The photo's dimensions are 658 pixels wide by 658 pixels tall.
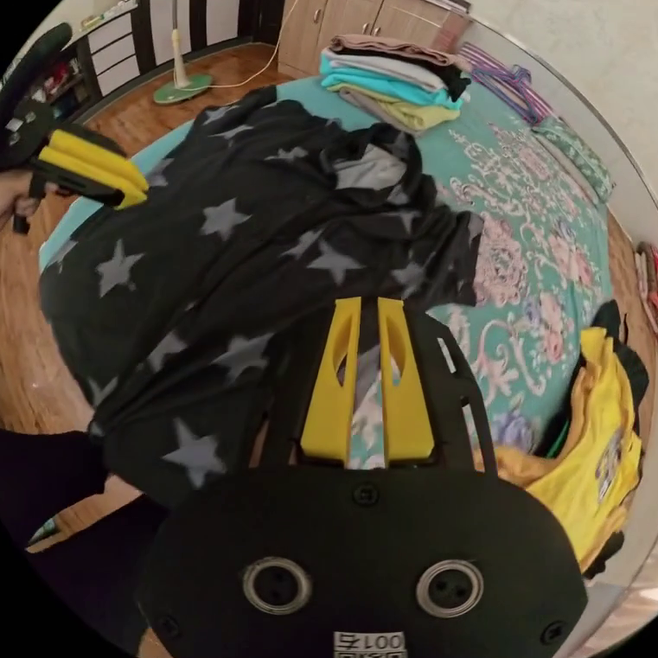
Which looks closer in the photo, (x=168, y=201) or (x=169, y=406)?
(x=169, y=406)

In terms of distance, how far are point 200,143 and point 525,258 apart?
80.5 centimetres

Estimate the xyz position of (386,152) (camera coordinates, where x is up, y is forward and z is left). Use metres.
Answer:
(0.408, 0.457, -0.122)

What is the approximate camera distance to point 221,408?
0.945 ft

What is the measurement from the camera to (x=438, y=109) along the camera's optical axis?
1.462ft

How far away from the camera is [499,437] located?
0.361 m

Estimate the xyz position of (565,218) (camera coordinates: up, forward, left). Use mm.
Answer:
(410, 572, -908)

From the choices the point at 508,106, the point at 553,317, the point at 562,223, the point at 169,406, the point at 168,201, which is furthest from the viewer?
the point at 508,106

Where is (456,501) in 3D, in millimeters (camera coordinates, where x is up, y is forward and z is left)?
(-41, 43, -27)

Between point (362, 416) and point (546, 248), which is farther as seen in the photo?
point (546, 248)

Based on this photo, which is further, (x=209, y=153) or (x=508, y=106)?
(x=508, y=106)

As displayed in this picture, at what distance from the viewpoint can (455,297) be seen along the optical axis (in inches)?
15.12

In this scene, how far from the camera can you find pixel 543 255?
0.485 m

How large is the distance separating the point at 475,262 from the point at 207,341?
49.4 cm

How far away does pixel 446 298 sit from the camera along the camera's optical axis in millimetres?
381

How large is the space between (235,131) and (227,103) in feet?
0.381

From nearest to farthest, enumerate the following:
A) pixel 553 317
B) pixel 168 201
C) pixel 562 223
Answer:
pixel 168 201 < pixel 553 317 < pixel 562 223

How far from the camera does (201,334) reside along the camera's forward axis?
0.976 ft

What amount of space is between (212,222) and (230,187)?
81 millimetres

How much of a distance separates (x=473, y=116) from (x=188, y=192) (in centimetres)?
106.4

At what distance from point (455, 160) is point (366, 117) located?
0.279 m

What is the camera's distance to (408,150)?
0.424m

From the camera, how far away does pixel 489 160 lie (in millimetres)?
544
